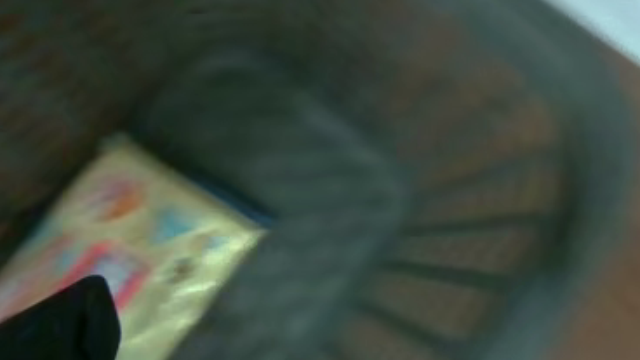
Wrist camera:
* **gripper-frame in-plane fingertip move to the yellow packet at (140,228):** Left 184 mm, down 185 mm
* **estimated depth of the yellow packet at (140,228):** 404 mm
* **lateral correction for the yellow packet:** Left
